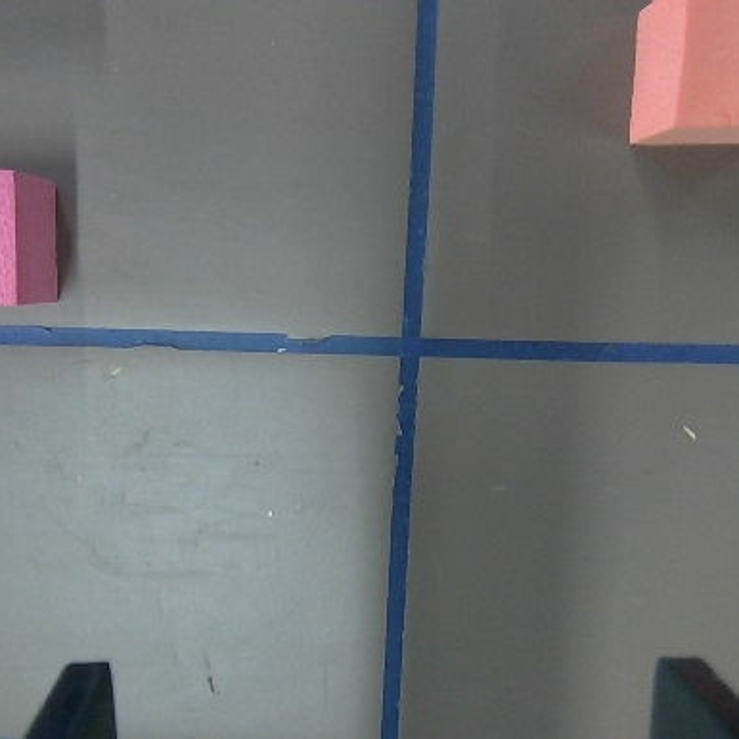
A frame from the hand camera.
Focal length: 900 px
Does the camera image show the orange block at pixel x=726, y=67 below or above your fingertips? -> The orange block at pixel x=726, y=67 appears above the fingertips in the camera image.
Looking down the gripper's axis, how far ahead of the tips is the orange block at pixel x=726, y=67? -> Counting only the direction the gripper points, the orange block at pixel x=726, y=67 is ahead of the jaw tips by 25.3 cm.
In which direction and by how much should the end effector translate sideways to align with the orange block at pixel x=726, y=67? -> The lateral shift required before the jaws line up with the orange block at pixel x=726, y=67 is 15.3 cm right.
